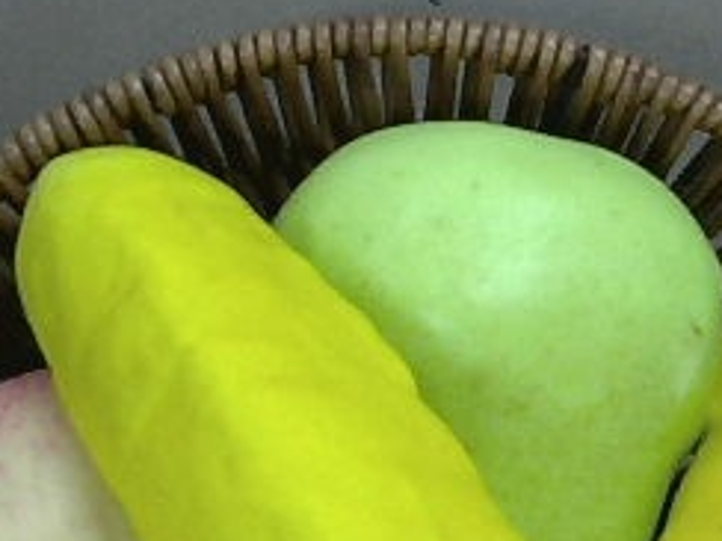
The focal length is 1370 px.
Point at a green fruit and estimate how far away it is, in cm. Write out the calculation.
Location: (545, 285)
Edges: (411, 125), (670, 470)
Span in pixels = sqrt((670 - 411)**2 + (470 - 125)**2) = 431 px
Physical span ~ 6.5 cm
Distance from the camera = focal length * physical span / span in pixels = 1370 * 6.5 / 431 = 20.7 cm
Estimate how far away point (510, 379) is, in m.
0.195
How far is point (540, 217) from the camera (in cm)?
19.9
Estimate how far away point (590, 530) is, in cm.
19.8
